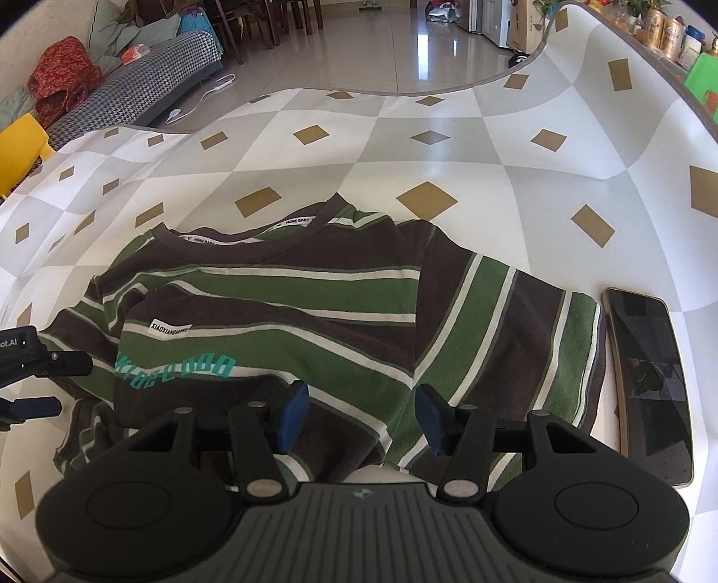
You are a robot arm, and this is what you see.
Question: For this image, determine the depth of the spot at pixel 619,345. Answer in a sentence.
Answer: The z-distance from the camera to the spot at pixel 619,345 is 8 in.

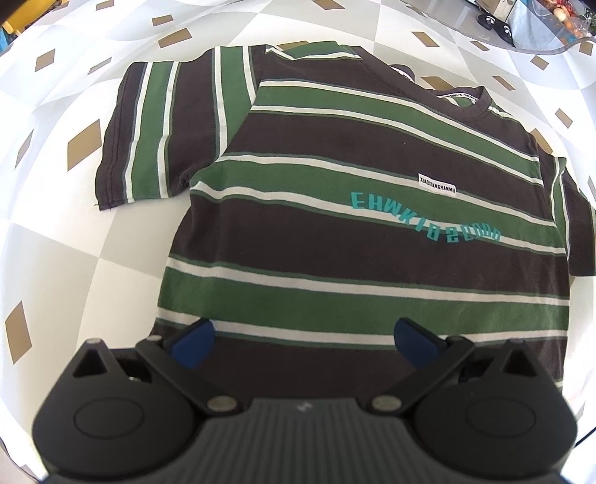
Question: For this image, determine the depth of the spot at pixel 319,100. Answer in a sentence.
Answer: The z-distance from the camera to the spot at pixel 319,100 is 8 in.

